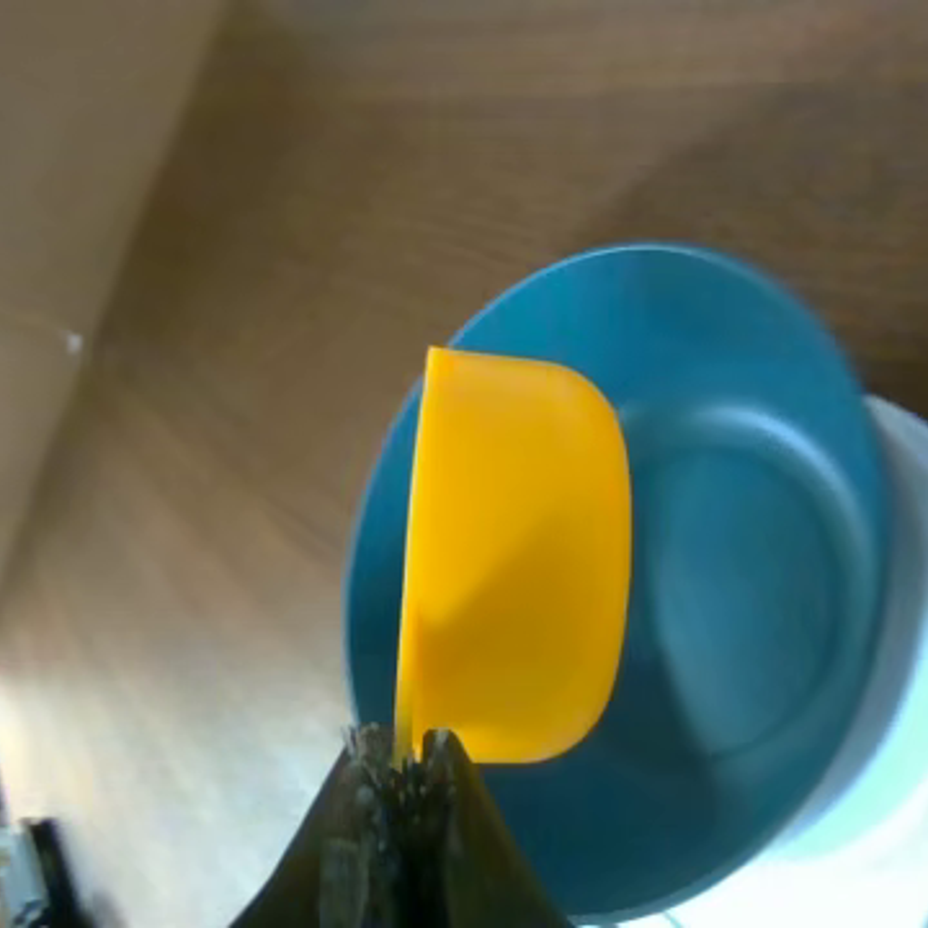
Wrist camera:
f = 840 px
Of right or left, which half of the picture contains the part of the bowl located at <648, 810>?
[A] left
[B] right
[B] right
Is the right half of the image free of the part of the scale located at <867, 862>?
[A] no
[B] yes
[A] no
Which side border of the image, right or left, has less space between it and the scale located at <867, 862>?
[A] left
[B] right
[B] right
